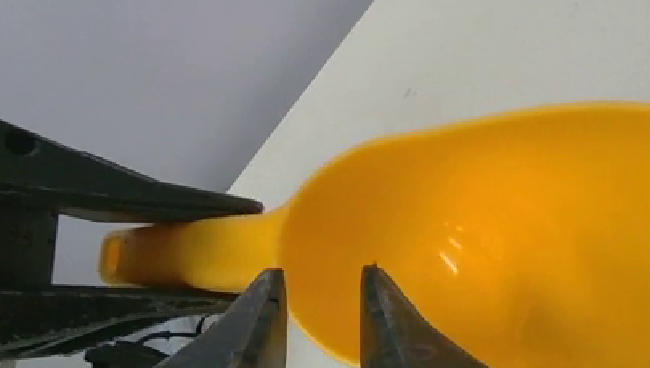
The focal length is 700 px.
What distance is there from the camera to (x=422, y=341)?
99 millimetres

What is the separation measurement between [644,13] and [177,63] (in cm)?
48.3

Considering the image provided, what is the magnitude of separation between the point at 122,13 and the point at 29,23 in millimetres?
92

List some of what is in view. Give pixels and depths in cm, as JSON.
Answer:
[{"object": "scoop", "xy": [562, 241], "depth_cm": 15.6}]

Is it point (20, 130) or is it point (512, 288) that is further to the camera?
point (20, 130)

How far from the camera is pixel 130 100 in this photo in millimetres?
774

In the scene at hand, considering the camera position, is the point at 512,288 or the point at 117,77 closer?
the point at 512,288

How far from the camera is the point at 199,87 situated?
0.79m

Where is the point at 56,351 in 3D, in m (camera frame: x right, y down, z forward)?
(-0.090, 0.056, 0.231)

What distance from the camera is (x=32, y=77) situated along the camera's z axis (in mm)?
732

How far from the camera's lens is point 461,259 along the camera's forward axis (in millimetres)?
170

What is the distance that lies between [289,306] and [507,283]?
0.06 meters

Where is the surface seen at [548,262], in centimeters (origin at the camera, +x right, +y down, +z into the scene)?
(5.1, 1.8, 15.8)

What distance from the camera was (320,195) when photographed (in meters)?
0.18

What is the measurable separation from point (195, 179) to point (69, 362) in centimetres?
34.2

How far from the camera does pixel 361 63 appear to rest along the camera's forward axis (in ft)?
2.33

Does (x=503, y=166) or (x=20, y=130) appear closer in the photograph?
(x=503, y=166)

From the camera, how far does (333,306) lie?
18.1 cm
